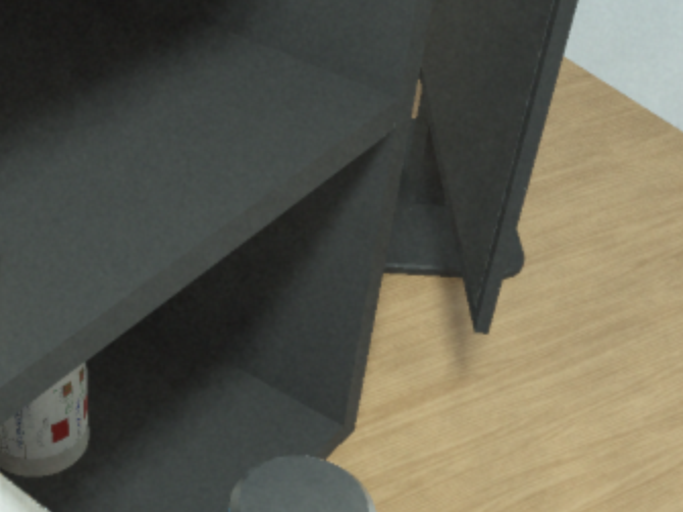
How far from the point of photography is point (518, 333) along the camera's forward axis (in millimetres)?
803

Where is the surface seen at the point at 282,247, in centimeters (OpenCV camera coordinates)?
(-3.4, -0.5, 63.8)

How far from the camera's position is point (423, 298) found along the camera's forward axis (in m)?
0.821

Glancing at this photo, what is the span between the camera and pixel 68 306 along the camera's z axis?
0.397 meters

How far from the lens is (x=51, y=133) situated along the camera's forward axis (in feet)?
1.603

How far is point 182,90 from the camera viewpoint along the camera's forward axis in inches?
20.93

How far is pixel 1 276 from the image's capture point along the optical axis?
40.6cm

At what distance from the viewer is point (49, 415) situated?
1.948 ft

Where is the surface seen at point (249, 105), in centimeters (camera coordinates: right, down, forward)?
(-4.3, -7.1, 52.8)

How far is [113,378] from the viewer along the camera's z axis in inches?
27.15

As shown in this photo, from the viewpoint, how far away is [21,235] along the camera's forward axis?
0.428 metres
